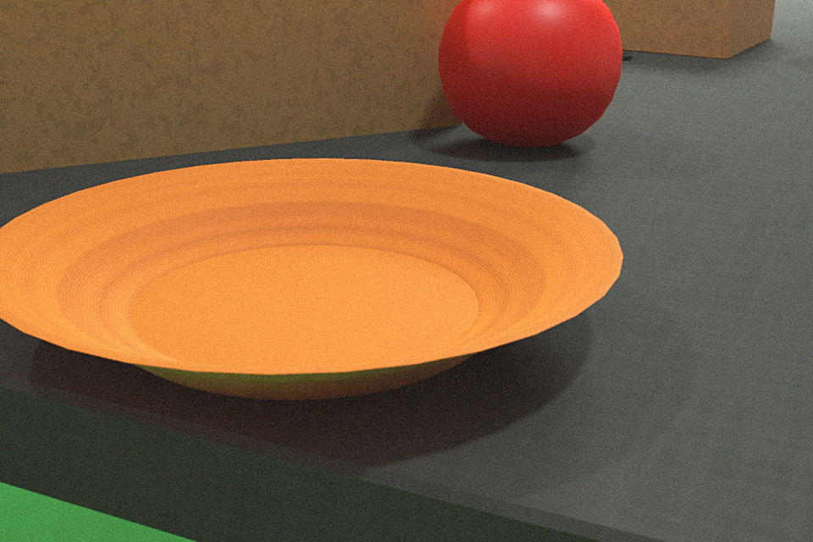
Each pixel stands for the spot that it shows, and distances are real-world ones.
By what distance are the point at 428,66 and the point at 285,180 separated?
163 millimetres

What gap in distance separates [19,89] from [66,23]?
3.1cm

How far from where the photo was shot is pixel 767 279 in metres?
0.30

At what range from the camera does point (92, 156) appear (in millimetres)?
420

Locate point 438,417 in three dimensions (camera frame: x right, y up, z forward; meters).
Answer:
(0.007, -0.031, 0.224)

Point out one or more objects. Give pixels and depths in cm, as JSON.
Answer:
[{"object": "plate", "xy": [301, 273], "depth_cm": 29.4}]

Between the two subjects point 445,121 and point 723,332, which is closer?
point 723,332

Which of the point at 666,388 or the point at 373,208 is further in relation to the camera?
the point at 373,208

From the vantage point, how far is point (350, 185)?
1.092ft

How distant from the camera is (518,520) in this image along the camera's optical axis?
0.19m

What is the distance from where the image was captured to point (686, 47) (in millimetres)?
692

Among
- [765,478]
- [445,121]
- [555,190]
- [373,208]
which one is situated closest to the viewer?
[765,478]

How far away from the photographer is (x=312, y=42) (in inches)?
17.59

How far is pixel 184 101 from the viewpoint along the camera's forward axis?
0.43m

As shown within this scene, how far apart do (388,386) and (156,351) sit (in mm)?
56

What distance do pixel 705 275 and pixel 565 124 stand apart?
0.14 metres

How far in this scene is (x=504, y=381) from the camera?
24.0 cm

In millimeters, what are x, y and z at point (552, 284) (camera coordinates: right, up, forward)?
(36, -3, 260)
